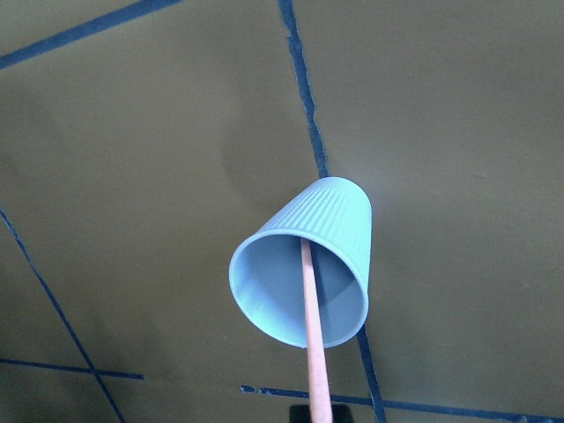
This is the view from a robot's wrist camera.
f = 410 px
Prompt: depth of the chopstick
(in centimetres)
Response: 17.6 centimetres.

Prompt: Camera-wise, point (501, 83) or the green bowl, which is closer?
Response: The camera can't see the green bowl from here.

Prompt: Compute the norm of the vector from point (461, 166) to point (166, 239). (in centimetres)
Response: 26.9 centimetres.

